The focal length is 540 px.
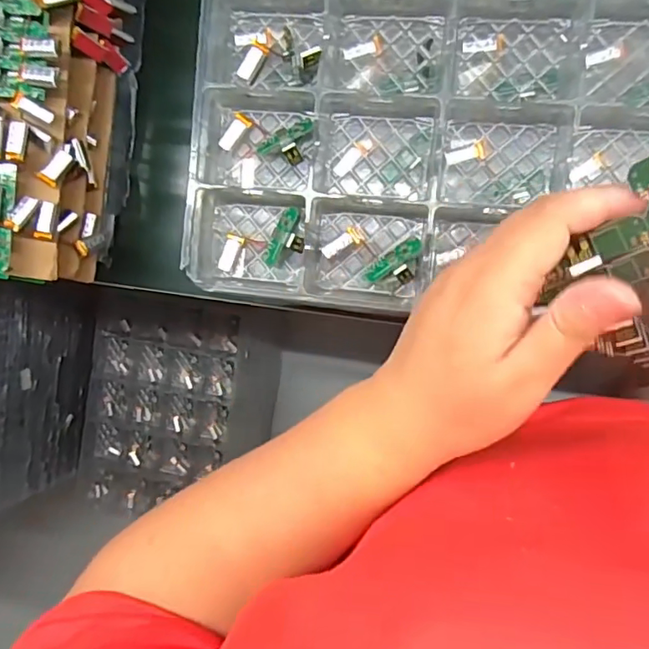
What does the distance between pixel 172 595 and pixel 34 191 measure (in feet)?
1.109

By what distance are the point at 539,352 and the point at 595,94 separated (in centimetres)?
28.3

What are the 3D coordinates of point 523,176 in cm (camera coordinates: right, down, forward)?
(14.9, -11.0, 40.0)

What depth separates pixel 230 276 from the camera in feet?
1.451

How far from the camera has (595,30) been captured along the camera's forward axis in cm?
37.9

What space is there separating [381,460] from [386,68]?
0.312 metres

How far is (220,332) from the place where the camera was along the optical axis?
1.061m

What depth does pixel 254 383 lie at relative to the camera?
1.082 m

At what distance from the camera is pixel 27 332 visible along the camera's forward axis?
1005 mm

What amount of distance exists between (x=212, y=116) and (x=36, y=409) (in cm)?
85.1

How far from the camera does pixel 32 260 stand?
0.454 meters

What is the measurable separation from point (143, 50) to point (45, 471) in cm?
89.2

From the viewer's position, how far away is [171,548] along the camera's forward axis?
0.277m

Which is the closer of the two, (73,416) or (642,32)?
(642,32)

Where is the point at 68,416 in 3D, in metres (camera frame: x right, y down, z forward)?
(-0.540, 0.194, 1.148)

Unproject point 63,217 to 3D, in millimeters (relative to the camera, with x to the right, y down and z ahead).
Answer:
(-226, -93, 467)

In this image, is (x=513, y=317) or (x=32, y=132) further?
(x=32, y=132)

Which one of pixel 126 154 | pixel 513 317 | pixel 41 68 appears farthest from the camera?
pixel 126 154

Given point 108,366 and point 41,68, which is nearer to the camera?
point 41,68

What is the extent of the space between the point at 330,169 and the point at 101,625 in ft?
1.079

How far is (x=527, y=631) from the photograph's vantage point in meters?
0.152

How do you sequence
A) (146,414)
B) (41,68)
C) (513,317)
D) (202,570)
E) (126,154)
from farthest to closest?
(146,414) > (126,154) > (41,68) > (202,570) > (513,317)

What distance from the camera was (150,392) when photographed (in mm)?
1108
